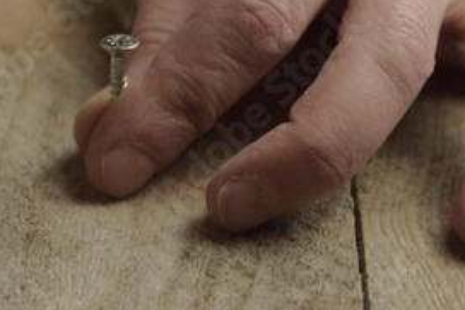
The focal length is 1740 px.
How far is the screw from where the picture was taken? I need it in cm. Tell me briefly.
The screw sits about 39.8cm away.
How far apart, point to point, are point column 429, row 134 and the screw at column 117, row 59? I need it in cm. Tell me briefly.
About 8.4cm.
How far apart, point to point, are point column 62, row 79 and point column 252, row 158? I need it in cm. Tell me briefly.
Estimated: 7.3cm.
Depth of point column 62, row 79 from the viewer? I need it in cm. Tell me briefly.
It's roughly 43.9cm from the lens.
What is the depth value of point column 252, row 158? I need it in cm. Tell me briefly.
38.8cm.
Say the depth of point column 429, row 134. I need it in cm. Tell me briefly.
Point column 429, row 134 sits about 43.3cm away.
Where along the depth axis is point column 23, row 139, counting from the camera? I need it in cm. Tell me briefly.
Its depth is about 41.6cm.
